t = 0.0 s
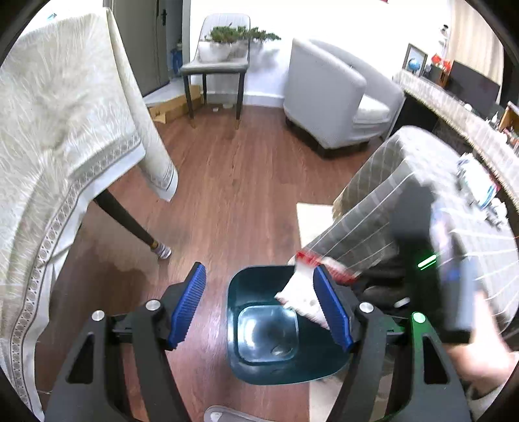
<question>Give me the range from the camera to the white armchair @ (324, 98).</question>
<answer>2.8 feet</answer>
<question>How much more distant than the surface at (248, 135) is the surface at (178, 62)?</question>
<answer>2.4 feet</answer>
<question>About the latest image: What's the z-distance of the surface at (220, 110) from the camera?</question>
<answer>4.6 feet</answer>
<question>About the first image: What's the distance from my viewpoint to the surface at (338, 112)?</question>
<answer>2.7 feet</answer>
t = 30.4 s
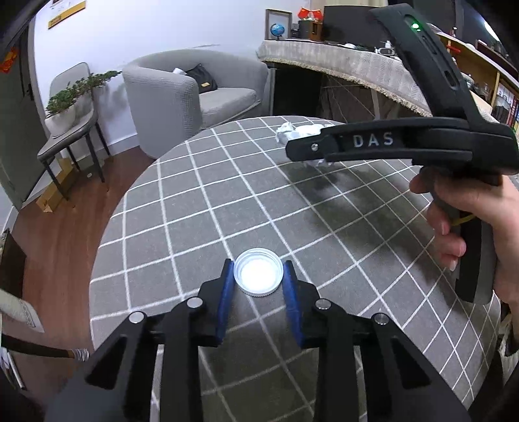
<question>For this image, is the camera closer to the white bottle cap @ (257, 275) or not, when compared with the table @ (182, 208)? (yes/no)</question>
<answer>Yes</answer>
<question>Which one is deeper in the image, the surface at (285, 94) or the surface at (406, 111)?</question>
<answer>The surface at (285, 94)</answer>
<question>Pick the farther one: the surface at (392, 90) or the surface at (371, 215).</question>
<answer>The surface at (392, 90)</answer>
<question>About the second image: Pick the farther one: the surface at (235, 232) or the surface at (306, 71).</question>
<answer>The surface at (306, 71)</answer>
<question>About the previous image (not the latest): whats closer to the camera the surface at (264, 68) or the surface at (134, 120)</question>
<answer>The surface at (134, 120)</answer>
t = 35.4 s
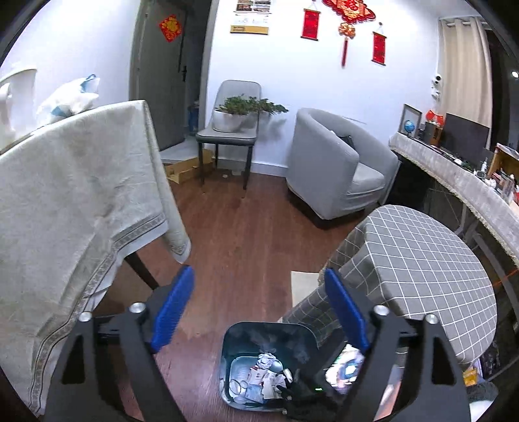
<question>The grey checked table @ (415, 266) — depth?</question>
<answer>1.0 feet</answer>
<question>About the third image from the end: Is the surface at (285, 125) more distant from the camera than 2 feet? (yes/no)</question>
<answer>Yes</answer>
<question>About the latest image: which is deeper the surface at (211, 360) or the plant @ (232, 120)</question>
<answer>The plant @ (232, 120)</answer>
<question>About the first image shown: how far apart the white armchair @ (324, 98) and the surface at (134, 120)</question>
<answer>3.0 feet</answer>
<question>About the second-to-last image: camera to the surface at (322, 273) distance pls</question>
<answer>0.4 feet</answer>
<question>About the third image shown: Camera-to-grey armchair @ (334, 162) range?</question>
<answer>3.2 feet</answer>
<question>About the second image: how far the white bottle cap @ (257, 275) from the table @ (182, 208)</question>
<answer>0.3 feet</answer>
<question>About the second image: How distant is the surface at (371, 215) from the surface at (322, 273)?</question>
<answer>0.3 feet</answer>
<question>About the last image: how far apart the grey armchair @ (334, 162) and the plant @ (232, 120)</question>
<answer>2.4 feet</answer>
